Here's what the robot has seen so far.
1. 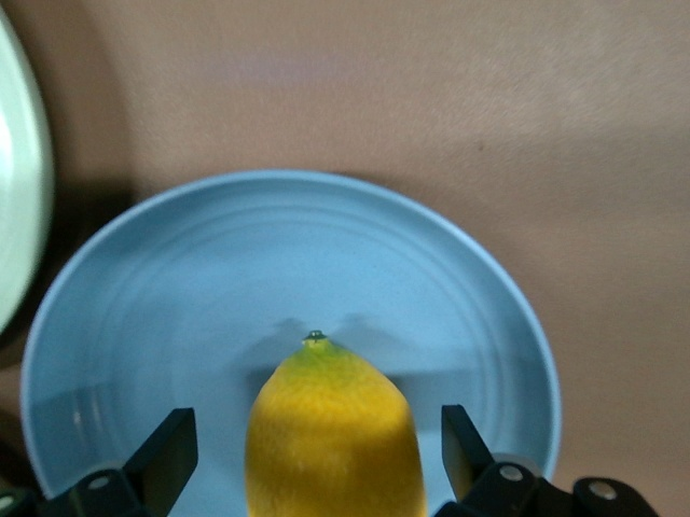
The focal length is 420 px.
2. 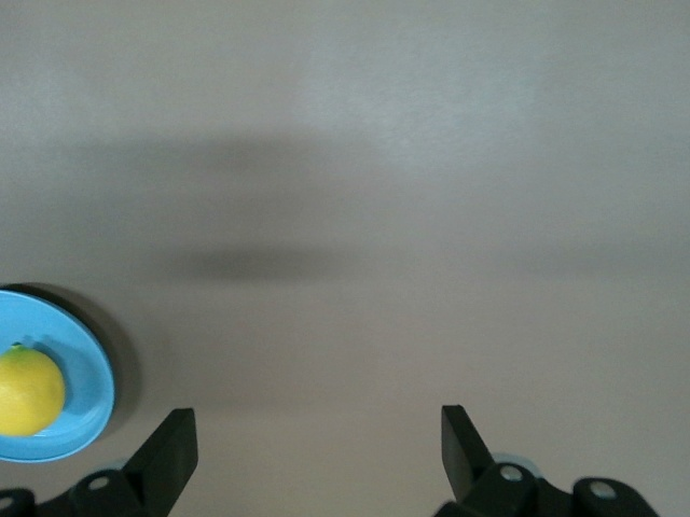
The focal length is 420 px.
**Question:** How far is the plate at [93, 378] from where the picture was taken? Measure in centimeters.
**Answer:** 43.3 cm

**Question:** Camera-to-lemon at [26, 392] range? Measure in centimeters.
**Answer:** 38.7 cm

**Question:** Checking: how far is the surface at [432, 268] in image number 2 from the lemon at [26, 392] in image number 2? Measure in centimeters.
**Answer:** 40.4 cm

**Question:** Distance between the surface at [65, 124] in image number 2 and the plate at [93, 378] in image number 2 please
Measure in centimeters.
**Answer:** 25.5 cm

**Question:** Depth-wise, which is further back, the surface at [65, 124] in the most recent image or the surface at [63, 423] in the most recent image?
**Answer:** the surface at [63, 423] in the most recent image

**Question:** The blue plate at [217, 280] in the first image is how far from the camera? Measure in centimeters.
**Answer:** 15.9 cm

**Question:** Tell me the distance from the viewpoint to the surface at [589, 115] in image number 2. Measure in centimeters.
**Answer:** 37.6 cm

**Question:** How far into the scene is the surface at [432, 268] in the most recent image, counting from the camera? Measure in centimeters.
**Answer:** 41.7 cm

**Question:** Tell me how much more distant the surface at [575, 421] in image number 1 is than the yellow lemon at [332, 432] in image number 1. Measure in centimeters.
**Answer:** 5.8 cm

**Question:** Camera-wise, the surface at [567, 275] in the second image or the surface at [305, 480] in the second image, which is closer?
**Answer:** the surface at [567, 275] in the second image

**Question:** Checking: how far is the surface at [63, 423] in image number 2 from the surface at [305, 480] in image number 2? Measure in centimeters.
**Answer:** 27.7 cm

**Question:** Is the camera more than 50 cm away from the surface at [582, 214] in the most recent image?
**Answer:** nope

